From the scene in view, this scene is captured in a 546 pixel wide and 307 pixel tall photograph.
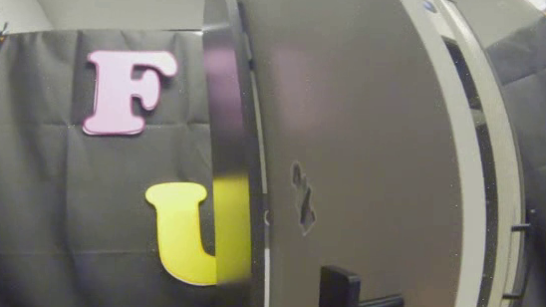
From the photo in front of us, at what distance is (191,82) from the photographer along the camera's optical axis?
104.9 cm

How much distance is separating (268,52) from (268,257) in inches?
10.96

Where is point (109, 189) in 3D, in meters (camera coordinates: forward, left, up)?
(0.808, 0.460, -0.113)

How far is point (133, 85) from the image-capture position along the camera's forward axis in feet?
3.10

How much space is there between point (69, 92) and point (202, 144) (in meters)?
0.48

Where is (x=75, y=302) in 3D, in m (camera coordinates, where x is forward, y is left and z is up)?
(0.633, 0.498, -0.452)

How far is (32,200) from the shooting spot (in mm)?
663

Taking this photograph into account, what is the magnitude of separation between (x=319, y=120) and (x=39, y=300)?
0.83m

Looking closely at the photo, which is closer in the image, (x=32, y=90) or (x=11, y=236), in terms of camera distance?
(x=11, y=236)

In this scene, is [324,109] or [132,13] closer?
[324,109]

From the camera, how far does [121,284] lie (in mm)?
727

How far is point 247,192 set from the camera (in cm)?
38.0

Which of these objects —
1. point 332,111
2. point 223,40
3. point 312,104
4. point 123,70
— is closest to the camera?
point 332,111

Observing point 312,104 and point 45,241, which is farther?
point 45,241

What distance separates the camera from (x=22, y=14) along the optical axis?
1382mm

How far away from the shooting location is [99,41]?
937mm

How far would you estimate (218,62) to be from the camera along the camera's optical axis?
1.790ft

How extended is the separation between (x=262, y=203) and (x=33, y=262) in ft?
2.25

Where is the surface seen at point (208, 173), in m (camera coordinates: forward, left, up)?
(0.990, 0.202, -0.073)

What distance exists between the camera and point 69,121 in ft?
2.65

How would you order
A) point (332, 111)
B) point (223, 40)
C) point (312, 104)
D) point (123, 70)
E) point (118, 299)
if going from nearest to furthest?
point (332, 111), point (312, 104), point (223, 40), point (118, 299), point (123, 70)

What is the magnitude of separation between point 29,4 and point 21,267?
2013 mm

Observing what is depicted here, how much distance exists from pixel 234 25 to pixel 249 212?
28.2 centimetres
